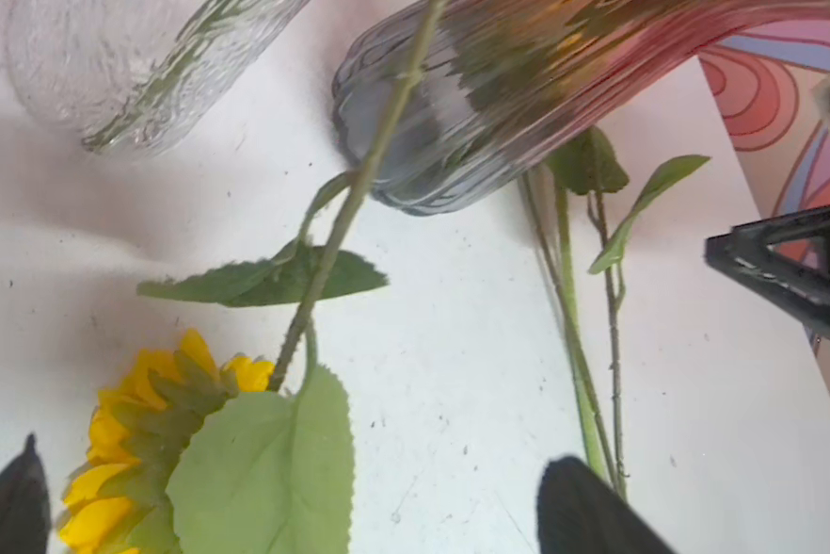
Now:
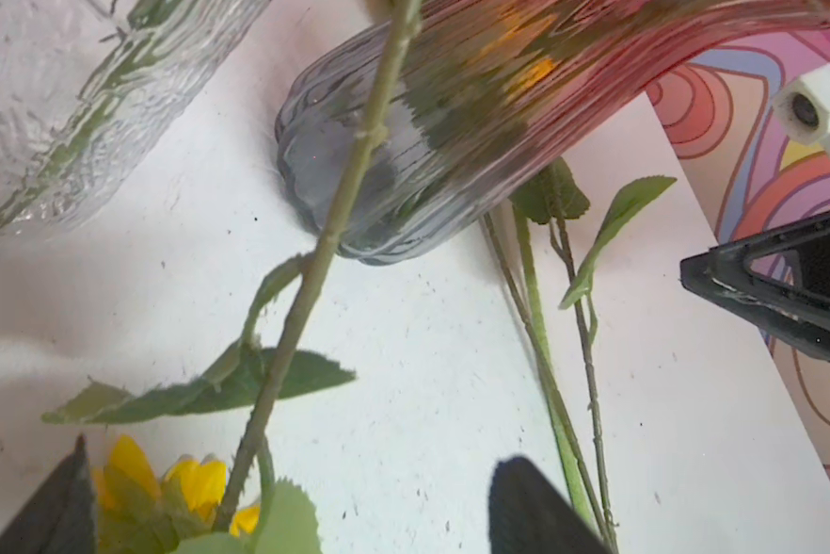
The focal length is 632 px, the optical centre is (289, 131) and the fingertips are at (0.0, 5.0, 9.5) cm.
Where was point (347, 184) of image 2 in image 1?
[387, 118]
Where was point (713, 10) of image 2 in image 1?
out of view
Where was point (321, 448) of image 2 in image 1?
[356, 365]
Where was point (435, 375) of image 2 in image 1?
[464, 320]
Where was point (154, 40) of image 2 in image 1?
out of view
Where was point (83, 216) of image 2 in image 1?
[166, 144]
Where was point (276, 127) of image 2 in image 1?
[333, 84]
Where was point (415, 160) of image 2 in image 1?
[460, 121]
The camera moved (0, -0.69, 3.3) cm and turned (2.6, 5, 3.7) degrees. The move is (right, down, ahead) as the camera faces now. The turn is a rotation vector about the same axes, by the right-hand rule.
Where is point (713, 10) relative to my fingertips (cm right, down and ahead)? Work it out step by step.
In image 1: out of view, so can't triangulate
Estimated depth: about 18.6 cm
Right of the camera: about 12.5 cm
Down from the camera: about -3.3 cm
From the fingertips = (right, down, depth) - fingertips = (12.5, -3.3, 18.6) - (0.0, 5.0, 9.5) = (12.5, -8.3, 9.1) cm
Between the fingers? no
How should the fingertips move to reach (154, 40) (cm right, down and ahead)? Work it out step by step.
In image 1: out of view, so can't triangulate
Estimated depth: about 14.8 cm
Right of the camera = (x - centre x) * depth / focal length = (154 - 289) * 14.8 / 632 = -3.2 cm
Down from the camera = (y - centre y) * depth / focal length = (40 - 131) * 14.8 / 632 = -2.1 cm
From the fingertips = (right, down, depth) - fingertips = (-3.2, -2.1, 14.8) - (0.0, 5.0, 9.5) = (-3.2, -7.1, 5.3) cm
Between the fingers? no
